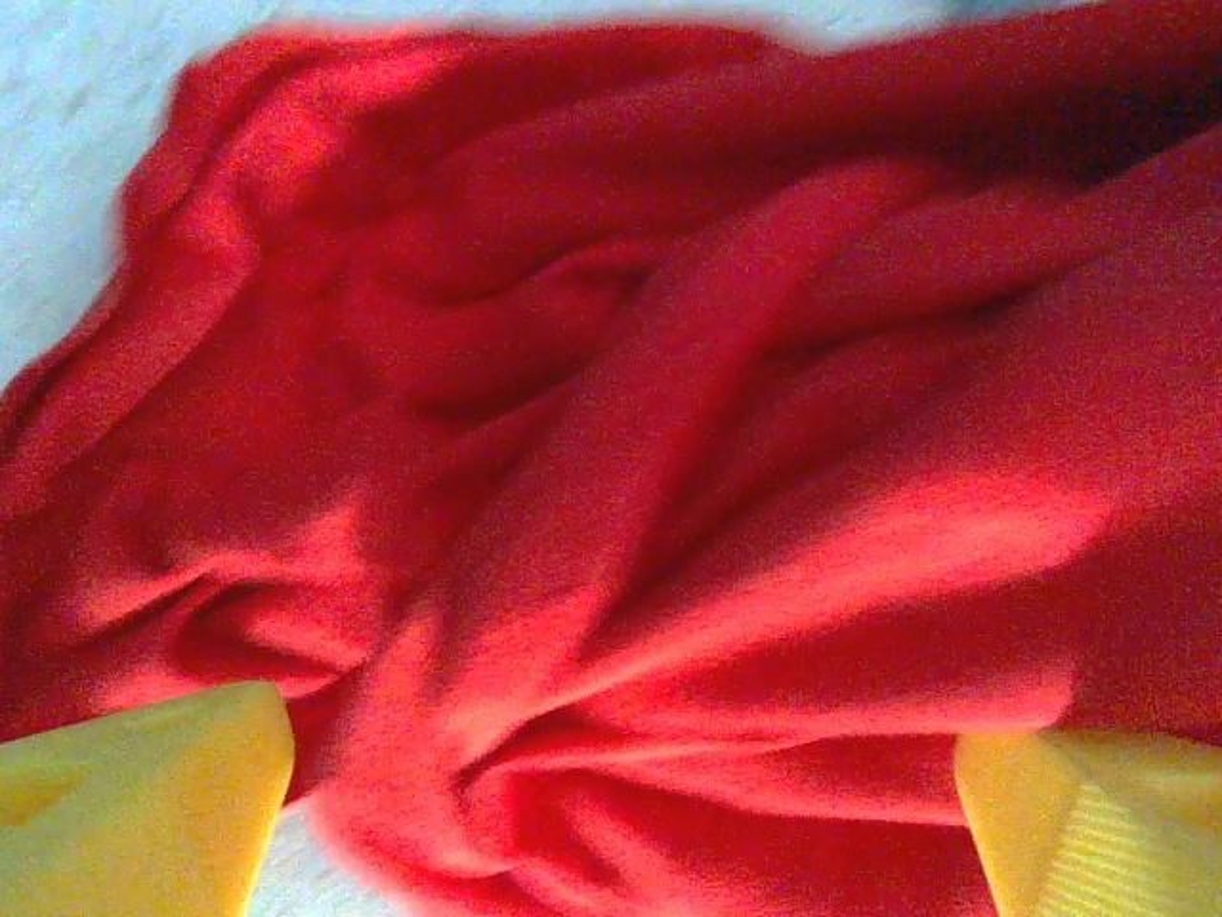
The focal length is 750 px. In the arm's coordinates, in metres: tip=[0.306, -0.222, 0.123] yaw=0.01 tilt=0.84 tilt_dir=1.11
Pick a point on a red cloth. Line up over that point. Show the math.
Red cloth: at (669, 425)
Going straight down, the gripper lands at: (593, 725)
Gap right in the image ≈ 0.002 m
Gap up in the image ≈ 0.038 m
Image right, in the arm's axes = (cos(yaw), sin(yaw)) = (cos(0.01), sin(0.01)) = (1.000, 0.010)
Image up, in the arm's axes = (-sin(yaw), cos(yaw)) = (-0.010, 1.000)
Move = gap right × image right + gap up × image up = 0.002 × (1.000, 0.010) + 0.038 × (-0.010, 1.000) = (0.002, 0.038) m
New position = tip + move = (0.306, -0.222) + (0.002, 0.038) = (0.308, -0.184) m
Distance to move = √(0.002² + 0.038²) = 0.038 m
Lined up to begin with (within 0.02 m)? 0.038 ≥ 0.02, so no
